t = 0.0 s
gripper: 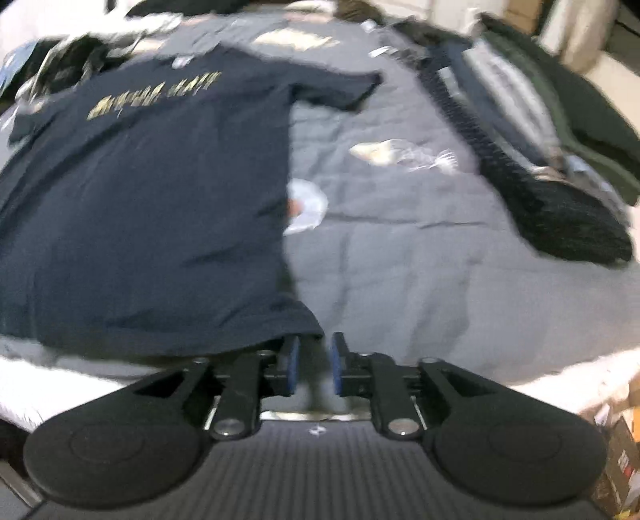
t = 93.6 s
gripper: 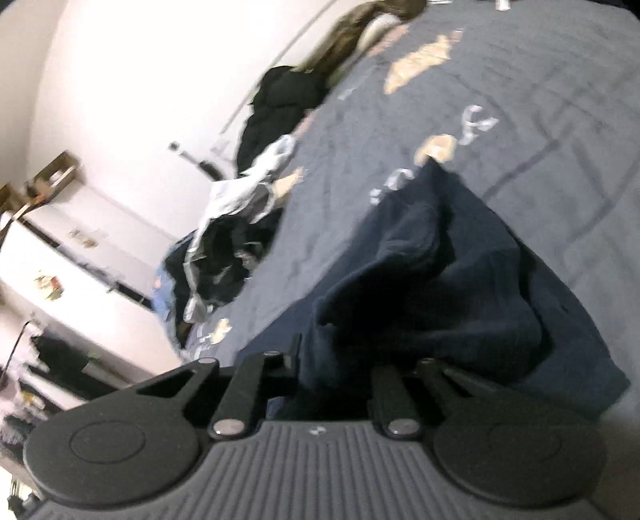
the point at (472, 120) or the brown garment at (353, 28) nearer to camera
point at (472, 120)
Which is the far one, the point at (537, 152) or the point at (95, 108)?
point at (95, 108)
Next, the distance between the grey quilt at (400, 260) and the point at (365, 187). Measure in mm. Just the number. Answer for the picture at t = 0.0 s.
98
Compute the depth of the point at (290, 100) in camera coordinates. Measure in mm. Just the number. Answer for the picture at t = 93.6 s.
1119
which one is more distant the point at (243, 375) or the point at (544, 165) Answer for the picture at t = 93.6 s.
point at (544, 165)
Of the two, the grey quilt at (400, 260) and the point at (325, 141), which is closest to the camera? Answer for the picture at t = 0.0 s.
grey quilt at (400, 260)
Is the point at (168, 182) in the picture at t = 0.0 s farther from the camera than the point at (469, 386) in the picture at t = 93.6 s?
yes
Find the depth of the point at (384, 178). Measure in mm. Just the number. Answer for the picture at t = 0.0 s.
313
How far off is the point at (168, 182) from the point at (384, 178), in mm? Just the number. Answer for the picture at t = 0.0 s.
231
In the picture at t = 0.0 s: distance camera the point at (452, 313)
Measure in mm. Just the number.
218
